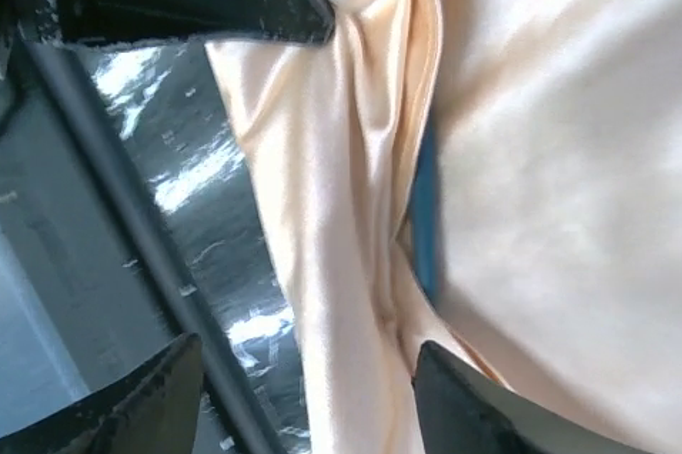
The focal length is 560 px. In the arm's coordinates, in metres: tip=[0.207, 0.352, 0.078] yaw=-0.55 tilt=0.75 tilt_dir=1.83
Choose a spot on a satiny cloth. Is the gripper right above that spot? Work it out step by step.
Satiny cloth: pixel (584, 59)
Spot straight below the gripper: (412, 270)
Error right in the picture ~ 0.048 m
Error up in the picture ~ 0.071 m
Picture right, in the arm's axes = (cos(yaw), sin(yaw)) = (cos(-0.55), sin(-0.55)) = (0.853, -0.523)
Picture up, in the arm's axes = (-sin(yaw), cos(yaw)) = (0.523, 0.853)
Move = error right * picture right + error up * picture up = 0.048 * (0.853, -0.523) + 0.071 * (0.523, 0.853) = (0.078, 0.035) m
New position = tip + move = (0.207, 0.352) + (0.078, 0.035) = (0.285, 0.387) m
Distance to move = sqrt(0.078**2 + 0.035**2) = 0.085 m
Lined up (within 0.02 m)? 0.085 >= 0.02, so no
